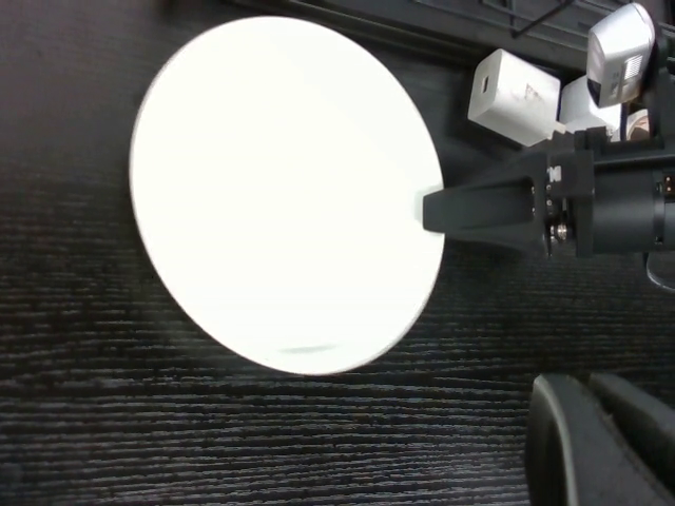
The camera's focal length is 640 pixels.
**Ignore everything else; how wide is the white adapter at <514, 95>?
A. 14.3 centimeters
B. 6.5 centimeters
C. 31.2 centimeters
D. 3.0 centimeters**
B.

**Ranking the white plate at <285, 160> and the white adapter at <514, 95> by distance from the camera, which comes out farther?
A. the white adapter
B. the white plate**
A.

